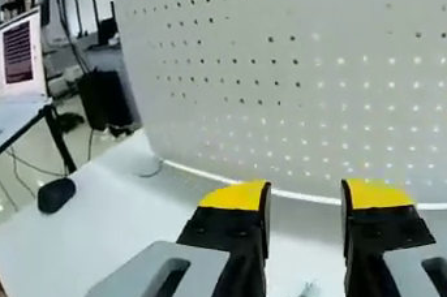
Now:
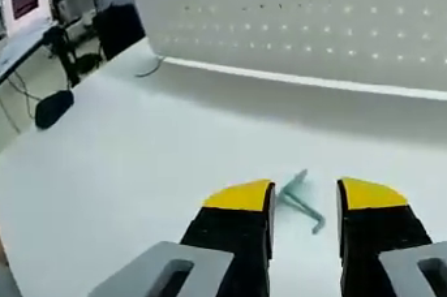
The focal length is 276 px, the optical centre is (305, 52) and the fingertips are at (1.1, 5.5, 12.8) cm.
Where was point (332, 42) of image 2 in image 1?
[329, 154]
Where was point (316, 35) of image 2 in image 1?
[314, 149]
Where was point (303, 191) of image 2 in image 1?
[313, 295]
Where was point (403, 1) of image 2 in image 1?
[393, 121]
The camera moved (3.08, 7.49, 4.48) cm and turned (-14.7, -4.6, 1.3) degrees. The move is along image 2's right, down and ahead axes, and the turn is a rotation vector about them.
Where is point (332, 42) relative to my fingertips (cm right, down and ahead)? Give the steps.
Match in image 1: (329, 154)
Lens distortion: too large to triangulate
Depth: about 29.9 cm
Right of the camera = (x - centre x) * depth / focal length = (332 - 305) * 29.9 / 276 = 2.9 cm
Down from the camera = (y - centre y) * depth / focal length = (42 - 52) * 29.9 / 276 = -1.1 cm
From the fingertips = (right, down, depth) - fingertips = (2.9, -1.1, 29.9) - (1.1, 5.5, 12.8) = (1.8, -6.6, 17.1) cm
If I closed now, would that point be between the fingertips? no
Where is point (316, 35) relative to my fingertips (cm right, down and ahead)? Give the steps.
Match in image 1: (314, 149)
Lens distortion: too large to triangulate
Depth: about 30.3 cm
Right of the camera = (x - centre x) * depth / focal length = (316 - 305) * 30.3 / 276 = 1.2 cm
Down from the camera = (y - centre y) * depth / focal length = (35 - 52) * 30.3 / 276 = -1.9 cm
From the fingertips = (right, down, depth) - fingertips = (1.2, -1.9, 30.3) - (1.1, 5.5, 12.8) = (0.1, -7.4, 17.5) cm
If I closed now, would that point be between the fingertips? no
